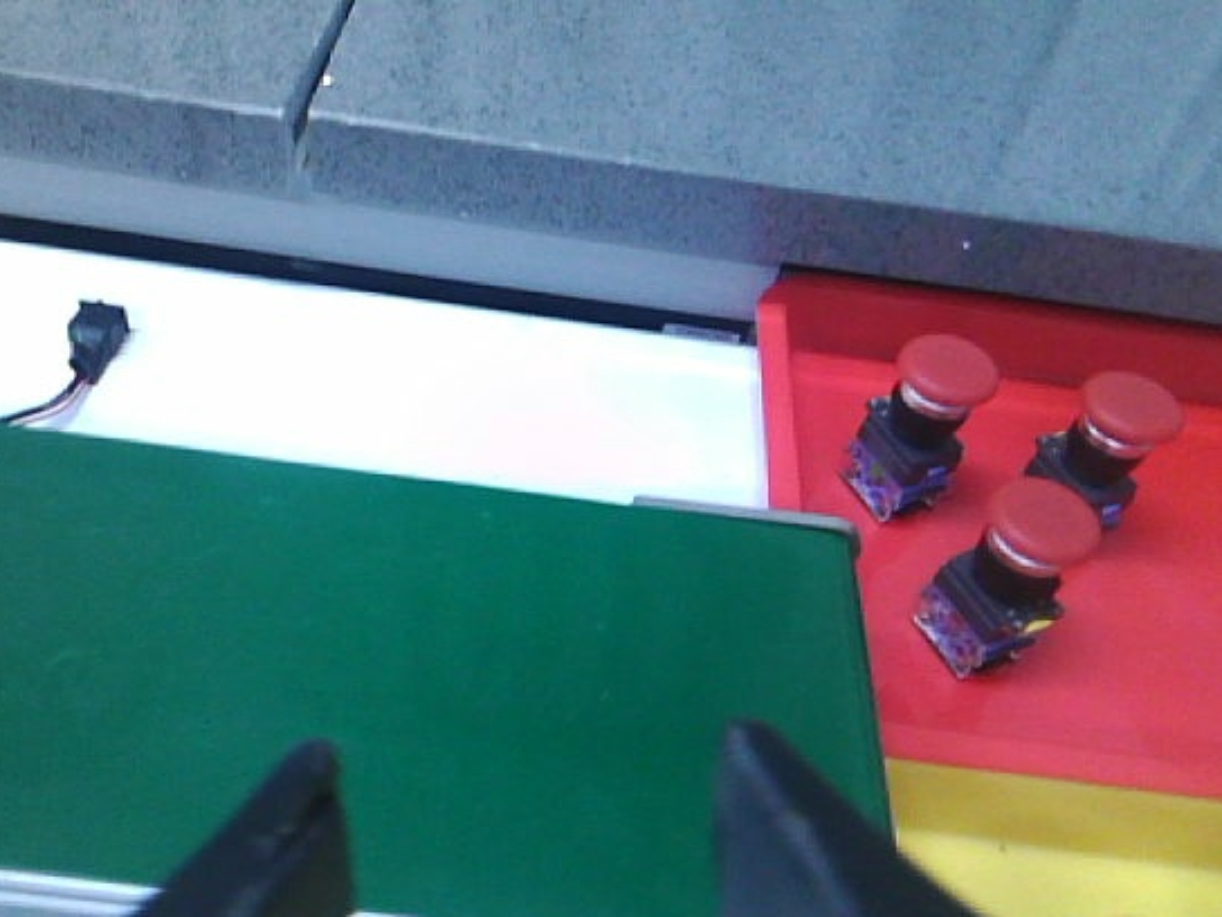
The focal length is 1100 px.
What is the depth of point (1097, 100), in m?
0.536
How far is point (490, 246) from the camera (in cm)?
52.3
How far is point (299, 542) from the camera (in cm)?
35.1
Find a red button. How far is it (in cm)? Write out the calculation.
Location: (946, 369)
Edges: (904, 348), (993, 392)
Size in the image = sqrt((993 - 904)^2 + (392 - 348)^2) = 99 px
Actual size: about 3.6 cm
Distance from the camera = focal length * actual size / size in the image = 1100 * 3.6 / 99 = 40.0 cm
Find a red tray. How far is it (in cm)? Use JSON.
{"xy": [1126, 697], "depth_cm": 42.3}
